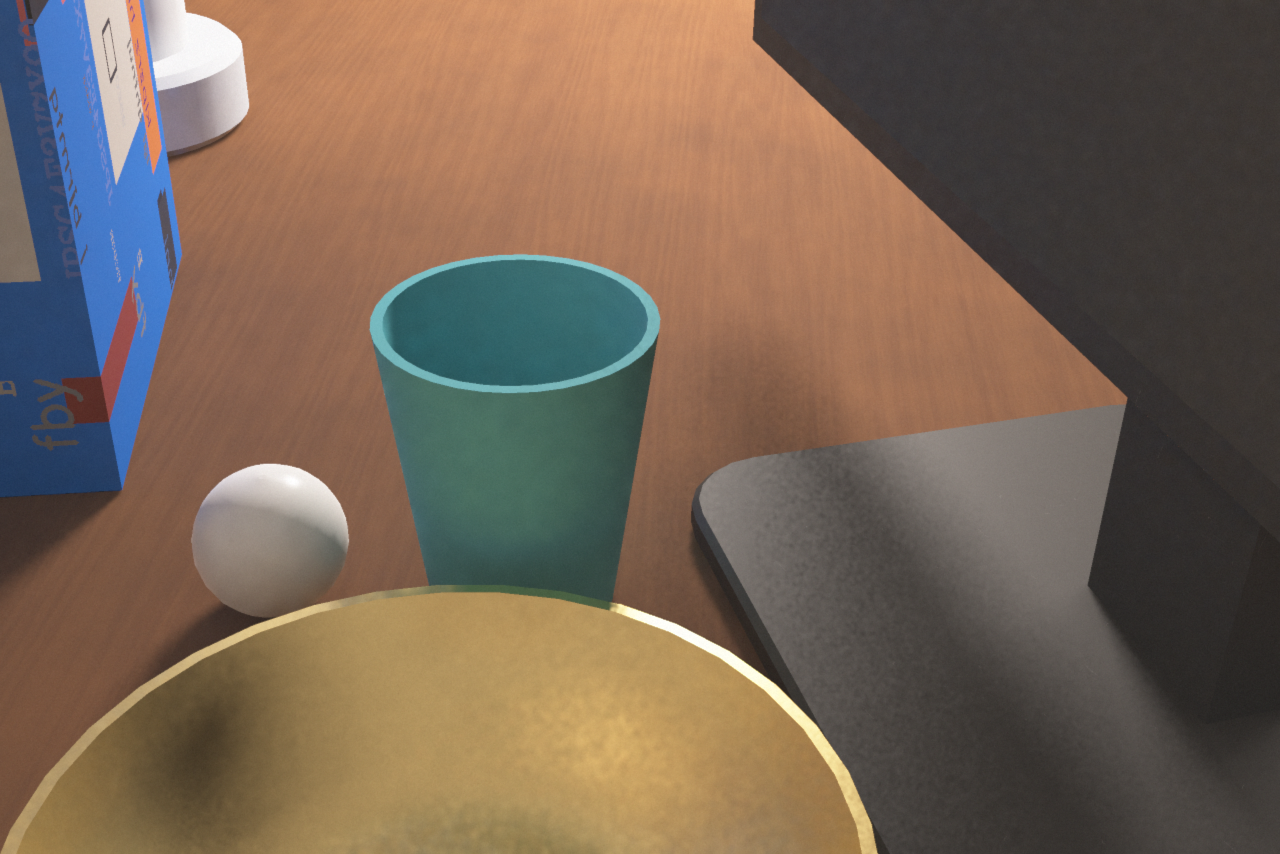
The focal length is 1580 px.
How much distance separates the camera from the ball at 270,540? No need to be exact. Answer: 0.39 metres.
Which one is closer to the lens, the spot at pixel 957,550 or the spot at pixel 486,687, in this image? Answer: The spot at pixel 486,687.
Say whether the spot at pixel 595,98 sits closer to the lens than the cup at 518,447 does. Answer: No.
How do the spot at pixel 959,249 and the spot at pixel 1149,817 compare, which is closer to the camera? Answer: The spot at pixel 1149,817.
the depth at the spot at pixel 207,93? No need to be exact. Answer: 0.67 metres.
